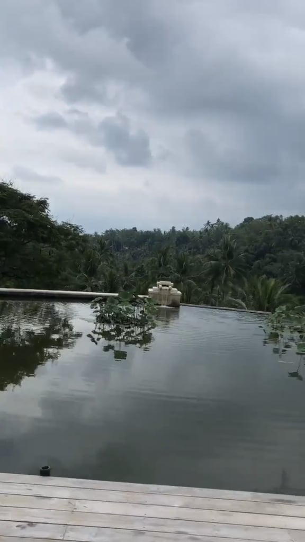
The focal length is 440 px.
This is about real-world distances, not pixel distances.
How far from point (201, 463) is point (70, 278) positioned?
1462 cm

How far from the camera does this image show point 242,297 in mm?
19750

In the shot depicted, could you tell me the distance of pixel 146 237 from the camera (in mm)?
54594

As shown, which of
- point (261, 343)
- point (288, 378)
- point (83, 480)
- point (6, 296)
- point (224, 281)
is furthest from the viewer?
point (224, 281)

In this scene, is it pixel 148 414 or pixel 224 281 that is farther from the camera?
pixel 224 281

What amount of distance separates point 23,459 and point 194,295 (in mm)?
13270

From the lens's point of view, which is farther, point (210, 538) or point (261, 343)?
point (261, 343)

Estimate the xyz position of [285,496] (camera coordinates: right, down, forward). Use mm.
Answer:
(661, 1121, 2203)

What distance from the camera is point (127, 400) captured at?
3.83m

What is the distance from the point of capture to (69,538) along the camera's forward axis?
1.76 metres

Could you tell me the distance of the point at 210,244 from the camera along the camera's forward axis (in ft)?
139

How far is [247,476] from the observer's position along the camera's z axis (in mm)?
2680

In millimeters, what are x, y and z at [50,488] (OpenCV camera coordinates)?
(-495, 1050, 2145)

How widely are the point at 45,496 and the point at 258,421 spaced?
201cm

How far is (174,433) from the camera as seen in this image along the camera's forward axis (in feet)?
10.6

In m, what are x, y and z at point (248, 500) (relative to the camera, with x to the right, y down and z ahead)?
(0.46, 1.10, 2.12)

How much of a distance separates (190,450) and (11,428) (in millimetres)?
1290

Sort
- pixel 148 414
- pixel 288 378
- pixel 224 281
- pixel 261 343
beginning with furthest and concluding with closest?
pixel 224 281
pixel 261 343
pixel 288 378
pixel 148 414

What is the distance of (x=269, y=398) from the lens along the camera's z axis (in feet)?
13.5

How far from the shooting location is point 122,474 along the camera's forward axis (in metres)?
2.63

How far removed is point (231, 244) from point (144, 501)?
23272 mm

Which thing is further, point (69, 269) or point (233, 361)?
point (69, 269)

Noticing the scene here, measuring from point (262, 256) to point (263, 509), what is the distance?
30.6 m
